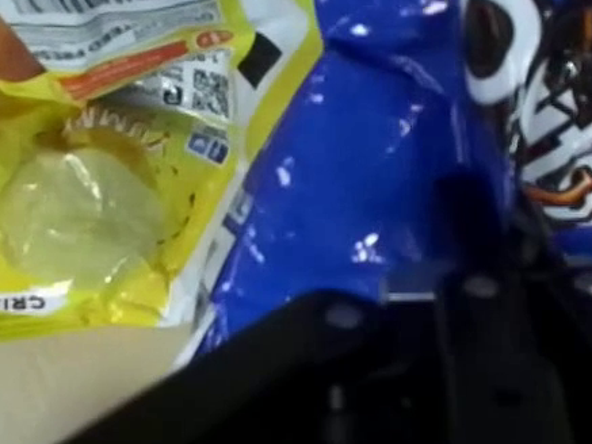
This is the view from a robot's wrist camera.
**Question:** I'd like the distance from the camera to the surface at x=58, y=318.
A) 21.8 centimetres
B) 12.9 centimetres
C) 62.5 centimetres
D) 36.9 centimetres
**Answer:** A) 21.8 centimetres

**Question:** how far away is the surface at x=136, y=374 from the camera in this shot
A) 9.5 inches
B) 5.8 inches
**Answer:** A) 9.5 inches

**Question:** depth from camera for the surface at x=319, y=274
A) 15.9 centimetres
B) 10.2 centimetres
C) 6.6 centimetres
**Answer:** A) 15.9 centimetres

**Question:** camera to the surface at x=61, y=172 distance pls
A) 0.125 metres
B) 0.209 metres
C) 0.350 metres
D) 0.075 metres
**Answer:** B) 0.209 metres

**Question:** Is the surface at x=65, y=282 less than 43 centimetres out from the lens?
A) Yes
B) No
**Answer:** A) Yes

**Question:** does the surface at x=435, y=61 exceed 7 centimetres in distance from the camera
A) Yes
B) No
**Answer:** A) Yes

